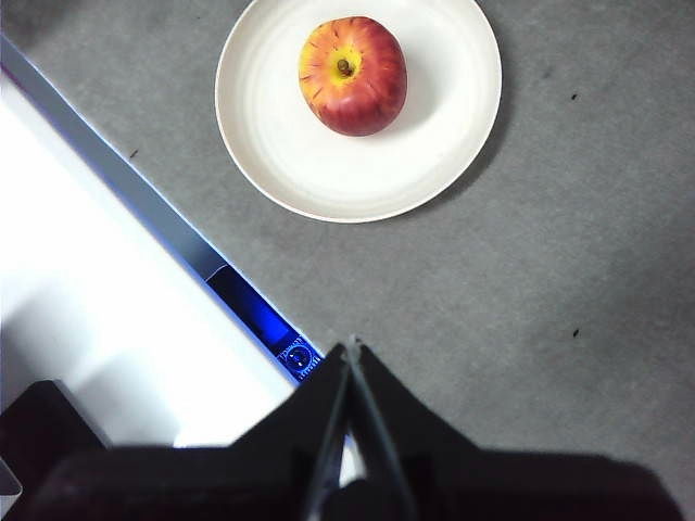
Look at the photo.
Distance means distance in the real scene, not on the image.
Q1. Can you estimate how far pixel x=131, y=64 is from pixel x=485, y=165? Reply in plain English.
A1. The real-world distance between pixel x=485, y=165 and pixel x=131, y=64 is approximately 28.9 centimeters.

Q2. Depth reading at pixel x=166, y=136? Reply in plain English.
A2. Measured from the camera, pixel x=166, y=136 is 38.1 centimeters away.

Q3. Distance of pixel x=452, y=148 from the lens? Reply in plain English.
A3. Looking through the camera, pixel x=452, y=148 is about 34.7 centimeters away.

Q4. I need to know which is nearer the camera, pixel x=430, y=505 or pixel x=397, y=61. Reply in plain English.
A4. Of pixel x=430, y=505 and pixel x=397, y=61, nearest the camera position is pixel x=430, y=505.

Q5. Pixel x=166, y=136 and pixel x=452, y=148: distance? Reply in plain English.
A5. Going straight from pixel x=166, y=136 to pixel x=452, y=148 covers 21.8 centimeters.

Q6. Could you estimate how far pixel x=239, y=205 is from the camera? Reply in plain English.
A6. The range from the camera to pixel x=239, y=205 is 36.6 centimeters.

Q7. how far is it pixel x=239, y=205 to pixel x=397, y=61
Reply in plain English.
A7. As the crow flies, pixel x=239, y=205 to pixel x=397, y=61 is 15.3 centimeters.

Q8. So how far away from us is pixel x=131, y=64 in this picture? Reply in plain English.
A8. The camera is separated from pixel x=131, y=64 by 39.3 centimeters.

